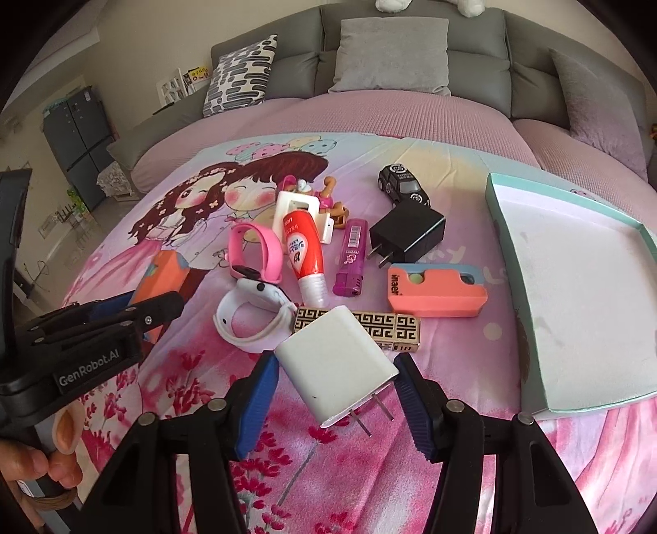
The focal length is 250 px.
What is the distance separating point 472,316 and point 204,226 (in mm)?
296

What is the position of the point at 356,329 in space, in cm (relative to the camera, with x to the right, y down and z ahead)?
(1.0, 1.7, 11.0)

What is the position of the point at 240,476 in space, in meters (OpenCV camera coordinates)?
(-0.054, 0.109, 0.111)

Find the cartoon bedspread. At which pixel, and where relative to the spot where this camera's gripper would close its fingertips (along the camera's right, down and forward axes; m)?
(185, 206), offset (-0.217, -0.160, 0.180)

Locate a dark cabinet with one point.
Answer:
(78, 144)

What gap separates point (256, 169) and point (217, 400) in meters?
0.34

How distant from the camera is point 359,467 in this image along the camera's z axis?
0.11 metres

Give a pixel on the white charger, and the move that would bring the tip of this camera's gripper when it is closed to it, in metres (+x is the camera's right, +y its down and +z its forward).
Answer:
[335,362], offset (0.000, -0.007, -0.027)

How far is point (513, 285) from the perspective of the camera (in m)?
0.15

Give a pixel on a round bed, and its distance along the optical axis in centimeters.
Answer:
(370,119), 42.8 centimeters

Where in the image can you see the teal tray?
(575, 296)

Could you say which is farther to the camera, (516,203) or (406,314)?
(516,203)

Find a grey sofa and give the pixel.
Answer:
(477, 55)

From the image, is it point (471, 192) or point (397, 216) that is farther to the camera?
point (471, 192)

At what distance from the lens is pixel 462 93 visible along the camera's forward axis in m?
0.57

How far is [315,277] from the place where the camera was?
0.574 feet

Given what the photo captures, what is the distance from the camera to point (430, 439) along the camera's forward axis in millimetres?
66

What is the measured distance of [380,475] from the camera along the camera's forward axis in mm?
107

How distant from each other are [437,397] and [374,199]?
0.21m

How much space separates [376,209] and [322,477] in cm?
22.5

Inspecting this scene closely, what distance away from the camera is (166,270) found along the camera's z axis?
147 millimetres

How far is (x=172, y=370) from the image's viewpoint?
162 mm

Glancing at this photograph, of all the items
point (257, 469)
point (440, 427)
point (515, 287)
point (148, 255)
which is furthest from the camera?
point (148, 255)
